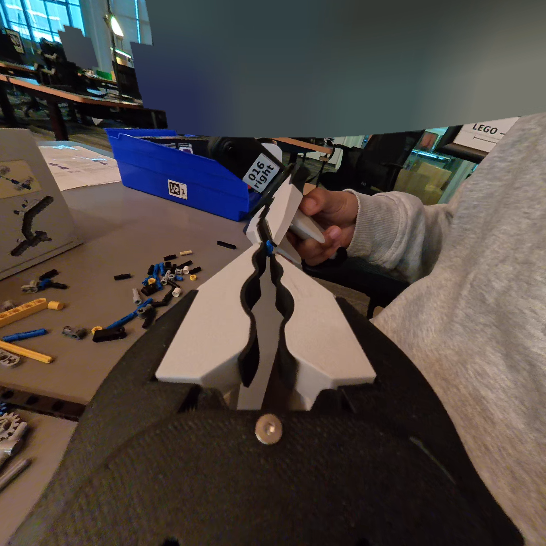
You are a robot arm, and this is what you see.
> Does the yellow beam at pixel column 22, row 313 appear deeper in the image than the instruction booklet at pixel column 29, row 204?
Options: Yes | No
No
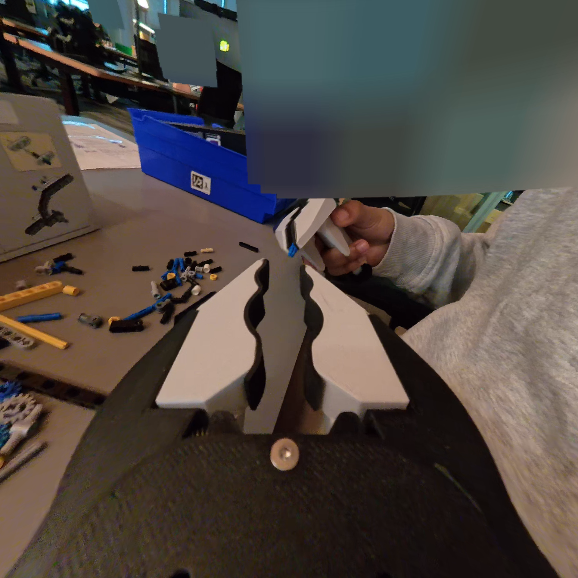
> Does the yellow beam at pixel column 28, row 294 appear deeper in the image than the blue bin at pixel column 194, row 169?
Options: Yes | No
No
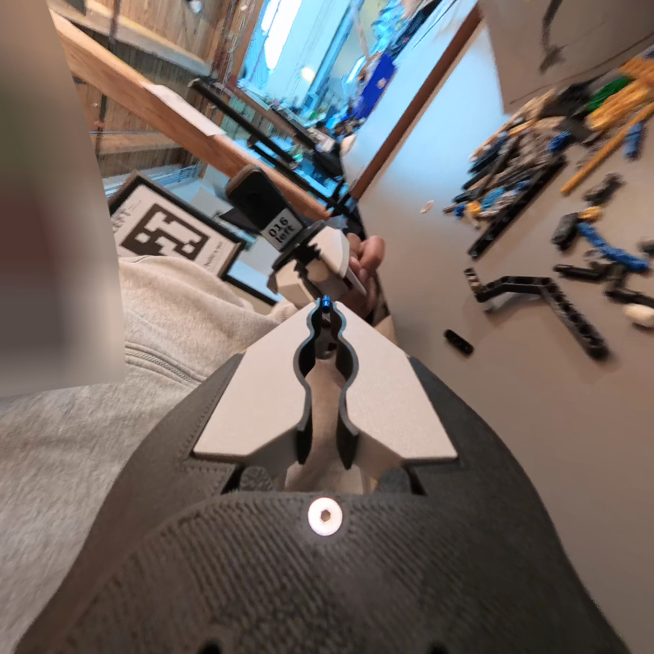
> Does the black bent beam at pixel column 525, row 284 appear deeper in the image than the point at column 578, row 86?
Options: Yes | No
No
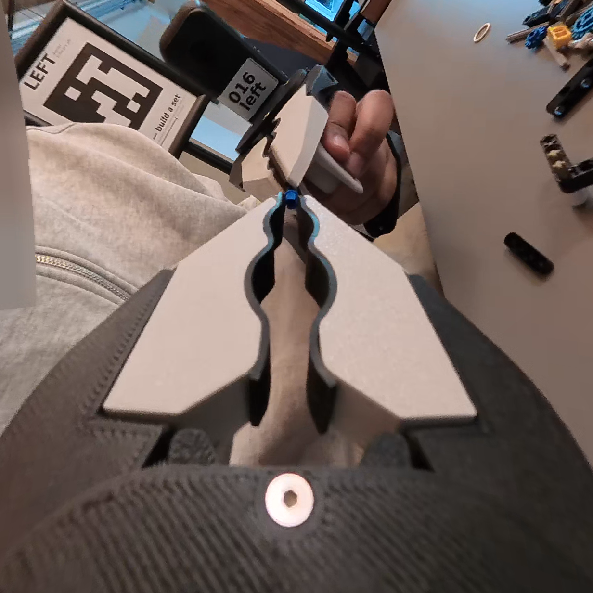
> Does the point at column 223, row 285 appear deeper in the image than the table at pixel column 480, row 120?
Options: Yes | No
No
